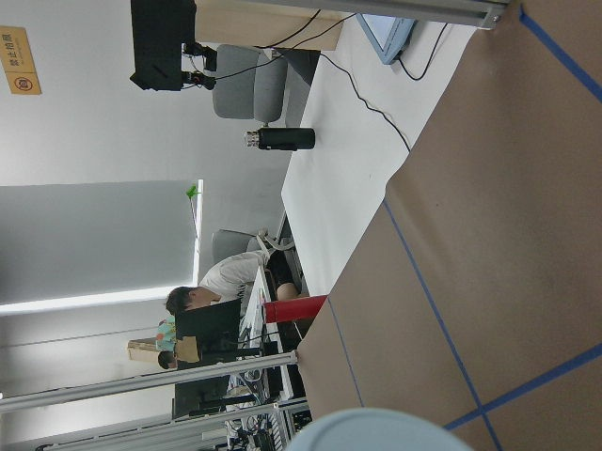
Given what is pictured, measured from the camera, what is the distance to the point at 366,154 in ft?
3.643

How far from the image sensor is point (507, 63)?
53.4cm

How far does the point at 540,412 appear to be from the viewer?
0.523 meters

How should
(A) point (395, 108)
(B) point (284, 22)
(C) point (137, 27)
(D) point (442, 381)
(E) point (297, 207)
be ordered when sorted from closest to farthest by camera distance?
(D) point (442, 381) < (A) point (395, 108) < (C) point (137, 27) < (B) point (284, 22) < (E) point (297, 207)

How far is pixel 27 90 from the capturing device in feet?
8.006

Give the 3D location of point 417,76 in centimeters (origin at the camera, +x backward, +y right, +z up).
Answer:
(-88.7, 23.4, 30.1)

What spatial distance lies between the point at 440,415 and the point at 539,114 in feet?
1.620

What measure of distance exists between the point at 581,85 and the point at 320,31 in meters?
0.861

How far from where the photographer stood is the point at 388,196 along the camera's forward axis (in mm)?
818

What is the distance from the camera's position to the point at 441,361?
70.4cm

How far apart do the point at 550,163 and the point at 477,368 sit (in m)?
0.309

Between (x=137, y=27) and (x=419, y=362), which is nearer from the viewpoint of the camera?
(x=419, y=362)

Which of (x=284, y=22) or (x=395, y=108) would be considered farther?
(x=284, y=22)

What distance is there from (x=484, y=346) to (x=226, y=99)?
7.469 feet

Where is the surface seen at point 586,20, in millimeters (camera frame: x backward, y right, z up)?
(-437, 287, 207)

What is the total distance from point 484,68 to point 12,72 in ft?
8.560

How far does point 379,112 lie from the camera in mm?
1037

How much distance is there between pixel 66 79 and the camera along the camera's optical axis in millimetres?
2451

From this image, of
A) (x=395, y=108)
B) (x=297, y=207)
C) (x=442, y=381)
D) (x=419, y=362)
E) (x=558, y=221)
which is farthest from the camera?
(x=297, y=207)

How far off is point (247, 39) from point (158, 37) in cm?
22.8

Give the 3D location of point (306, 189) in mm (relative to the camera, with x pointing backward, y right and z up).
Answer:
(-1545, 14, 124)

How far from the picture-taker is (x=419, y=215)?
73.2 centimetres
